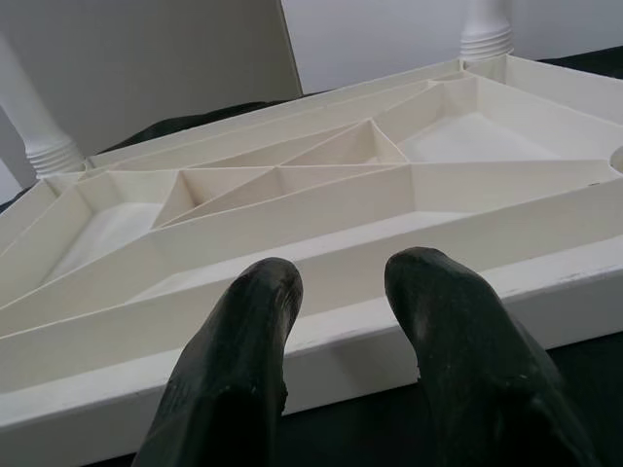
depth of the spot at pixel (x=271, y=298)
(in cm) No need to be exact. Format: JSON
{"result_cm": 8}
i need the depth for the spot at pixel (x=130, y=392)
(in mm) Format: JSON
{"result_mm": 126}
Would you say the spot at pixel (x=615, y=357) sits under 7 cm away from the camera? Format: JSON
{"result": false}
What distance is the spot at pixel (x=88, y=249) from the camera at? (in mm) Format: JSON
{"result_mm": 253}
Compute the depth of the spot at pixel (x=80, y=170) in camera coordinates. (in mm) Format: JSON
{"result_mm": 327}
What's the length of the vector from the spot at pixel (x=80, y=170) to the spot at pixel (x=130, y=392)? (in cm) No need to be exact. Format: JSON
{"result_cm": 26}
